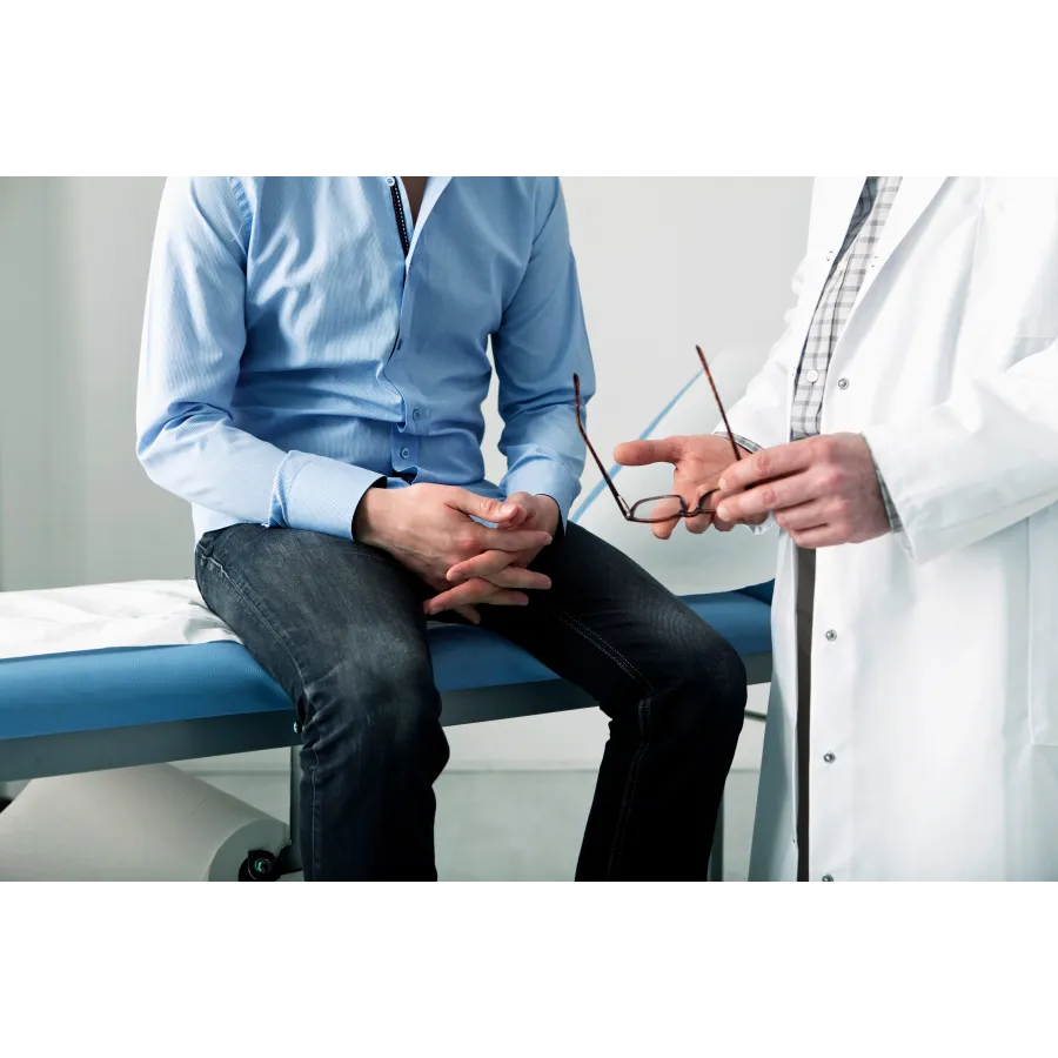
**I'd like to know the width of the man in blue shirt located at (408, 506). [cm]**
around 50.0 centimeters

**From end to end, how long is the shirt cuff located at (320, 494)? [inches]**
around 5.0 inches

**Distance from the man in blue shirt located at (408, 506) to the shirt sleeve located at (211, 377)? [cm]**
around 27.4 centimeters

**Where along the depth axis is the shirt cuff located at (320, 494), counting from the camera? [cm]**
around 183.2 centimeters

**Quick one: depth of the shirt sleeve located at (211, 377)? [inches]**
around 73.3 inches

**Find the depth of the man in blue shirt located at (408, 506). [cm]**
around 182.4 centimeters

